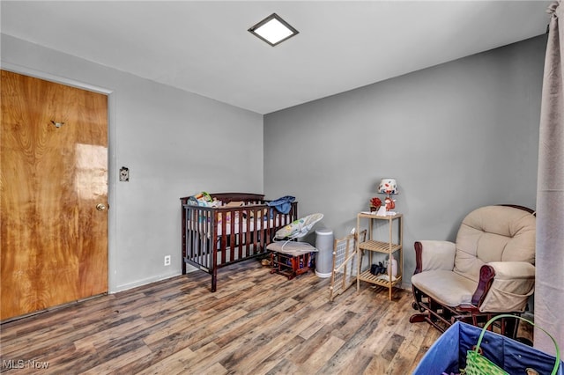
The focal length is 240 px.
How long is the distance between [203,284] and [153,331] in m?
0.90

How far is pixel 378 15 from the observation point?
5.91ft

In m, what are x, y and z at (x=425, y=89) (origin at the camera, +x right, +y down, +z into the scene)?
(1.55, -1.06, 2.64)

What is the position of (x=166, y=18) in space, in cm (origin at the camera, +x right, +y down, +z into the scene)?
(-86, -127, 184)

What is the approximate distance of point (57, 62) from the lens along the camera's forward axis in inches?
90.0

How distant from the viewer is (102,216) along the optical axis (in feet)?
8.49

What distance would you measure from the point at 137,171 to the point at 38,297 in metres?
1.43

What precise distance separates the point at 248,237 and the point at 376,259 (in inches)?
63.3

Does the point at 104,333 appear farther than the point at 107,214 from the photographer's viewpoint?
No

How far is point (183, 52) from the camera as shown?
7.54ft

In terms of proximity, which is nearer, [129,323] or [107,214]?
[129,323]

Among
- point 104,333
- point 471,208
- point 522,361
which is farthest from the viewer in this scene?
point 471,208

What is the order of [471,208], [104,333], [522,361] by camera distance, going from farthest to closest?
1. [471,208]
2. [104,333]
3. [522,361]

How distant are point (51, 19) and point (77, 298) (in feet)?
8.11

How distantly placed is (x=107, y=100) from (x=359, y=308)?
336 cm

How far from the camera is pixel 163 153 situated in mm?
3010

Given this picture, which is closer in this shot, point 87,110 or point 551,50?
point 551,50

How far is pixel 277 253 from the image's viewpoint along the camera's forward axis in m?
3.36

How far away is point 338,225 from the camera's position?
3.34 meters

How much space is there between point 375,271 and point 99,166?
3229 mm

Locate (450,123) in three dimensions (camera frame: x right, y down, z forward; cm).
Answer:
(172, -65, 248)

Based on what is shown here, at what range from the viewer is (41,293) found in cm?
224

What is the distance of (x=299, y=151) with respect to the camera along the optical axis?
12.4ft
